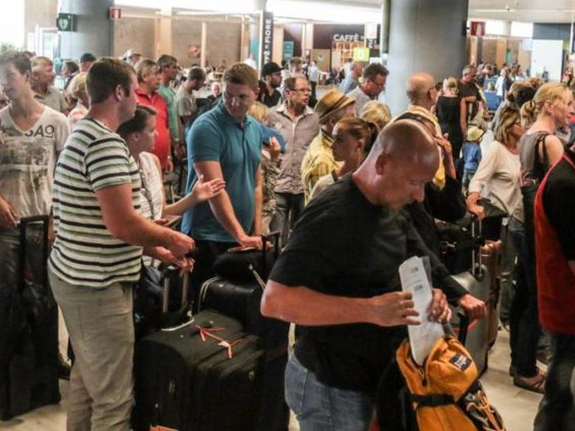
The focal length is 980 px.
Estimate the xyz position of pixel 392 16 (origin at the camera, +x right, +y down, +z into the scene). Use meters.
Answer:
(1.57, -2.98, 14.76)

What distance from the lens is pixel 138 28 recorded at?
29.3 metres

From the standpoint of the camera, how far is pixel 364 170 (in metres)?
2.44

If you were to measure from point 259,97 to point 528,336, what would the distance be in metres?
6.30

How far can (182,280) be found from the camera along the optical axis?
383cm

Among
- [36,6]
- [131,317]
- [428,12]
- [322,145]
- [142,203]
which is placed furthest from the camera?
[36,6]

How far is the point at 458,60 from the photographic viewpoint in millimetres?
14621

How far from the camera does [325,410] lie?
8.23ft

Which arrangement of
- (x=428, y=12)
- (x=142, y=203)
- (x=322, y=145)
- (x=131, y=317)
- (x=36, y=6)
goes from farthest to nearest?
(x=36, y=6)
(x=428, y=12)
(x=322, y=145)
(x=142, y=203)
(x=131, y=317)

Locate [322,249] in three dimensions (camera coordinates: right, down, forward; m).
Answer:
(0.08, 0.08, 2.36)

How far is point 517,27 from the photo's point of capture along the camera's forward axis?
154 feet

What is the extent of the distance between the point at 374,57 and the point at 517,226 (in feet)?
63.0

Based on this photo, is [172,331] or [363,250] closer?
[363,250]

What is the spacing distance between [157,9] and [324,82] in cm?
551

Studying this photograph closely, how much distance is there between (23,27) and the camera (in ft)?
91.0

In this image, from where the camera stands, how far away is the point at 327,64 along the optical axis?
106 ft

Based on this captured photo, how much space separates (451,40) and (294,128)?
8.05 meters

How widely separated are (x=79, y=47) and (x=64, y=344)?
12.5m

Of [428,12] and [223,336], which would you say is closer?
[223,336]

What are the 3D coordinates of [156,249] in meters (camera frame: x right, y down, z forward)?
(-0.47, 0.12, 3.53)

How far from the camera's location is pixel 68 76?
11.8 metres

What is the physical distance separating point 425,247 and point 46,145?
250 cm

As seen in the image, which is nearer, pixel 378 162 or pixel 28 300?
pixel 378 162
